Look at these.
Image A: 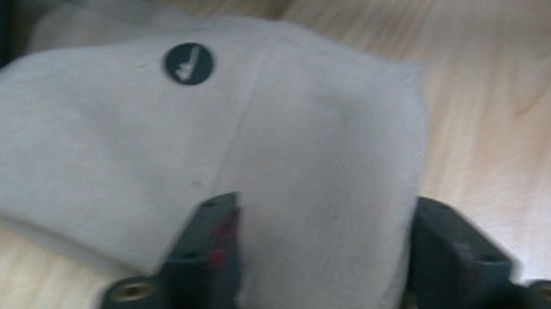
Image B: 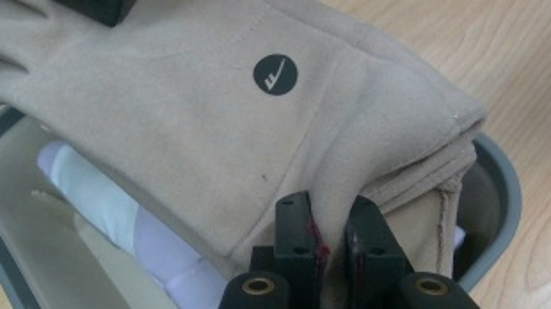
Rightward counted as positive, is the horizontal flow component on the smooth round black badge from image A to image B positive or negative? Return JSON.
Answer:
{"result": "positive"}
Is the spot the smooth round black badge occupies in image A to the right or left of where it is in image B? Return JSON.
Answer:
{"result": "left"}
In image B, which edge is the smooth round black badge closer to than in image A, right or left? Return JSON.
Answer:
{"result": "right"}
